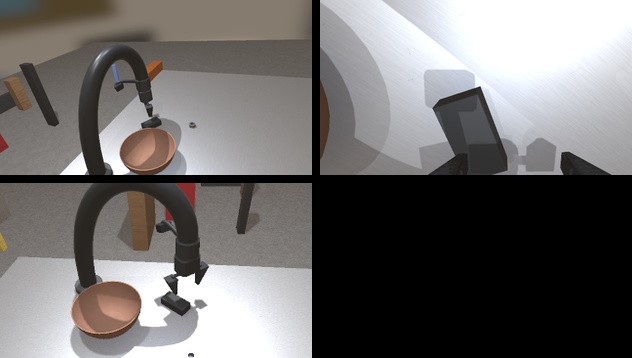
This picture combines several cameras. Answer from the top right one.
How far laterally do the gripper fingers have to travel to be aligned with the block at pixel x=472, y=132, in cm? 3.6 cm left
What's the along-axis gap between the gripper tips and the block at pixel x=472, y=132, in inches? 1.2 in
